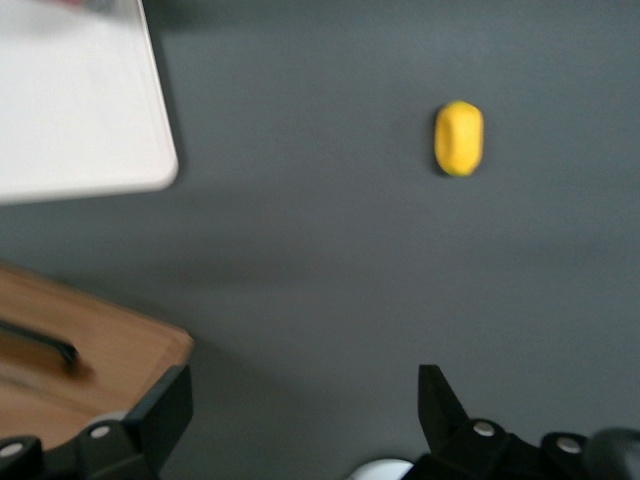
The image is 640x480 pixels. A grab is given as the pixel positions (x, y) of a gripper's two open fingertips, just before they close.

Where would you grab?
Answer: [[425, 142], [486, 141]]

